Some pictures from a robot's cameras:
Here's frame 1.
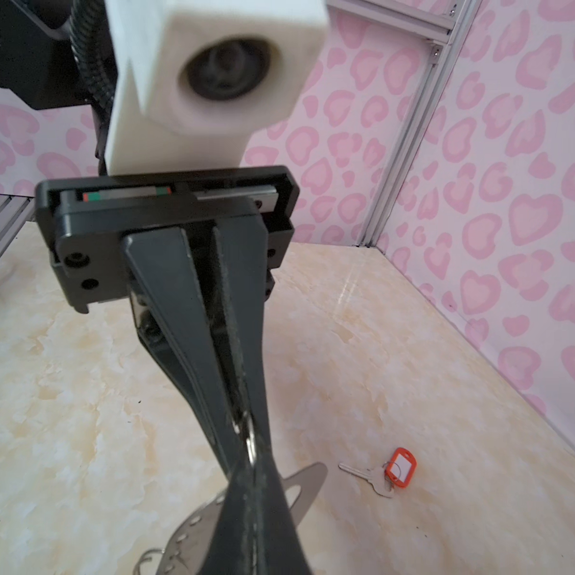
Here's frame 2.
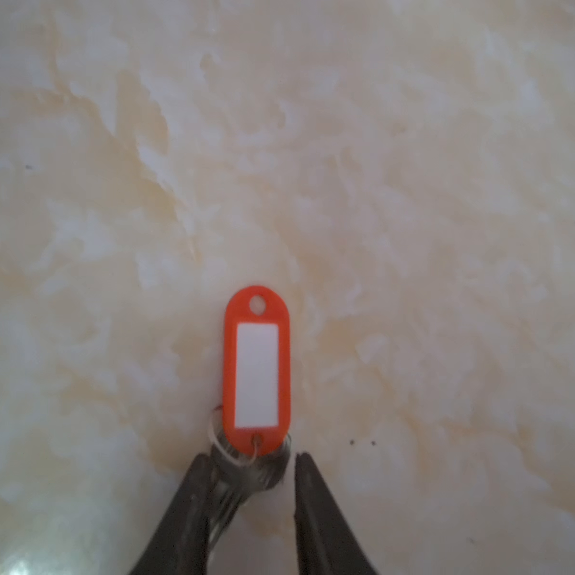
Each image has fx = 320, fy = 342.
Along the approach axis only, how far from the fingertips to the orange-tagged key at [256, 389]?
About 1.6 cm.

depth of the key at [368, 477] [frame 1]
Roughly 31.1 cm.

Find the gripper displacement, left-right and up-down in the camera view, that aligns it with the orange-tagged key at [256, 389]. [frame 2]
The offset is 0.2 cm right and 1.6 cm up.

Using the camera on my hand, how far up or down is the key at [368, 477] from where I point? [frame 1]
Nudge it 20.5 cm down.

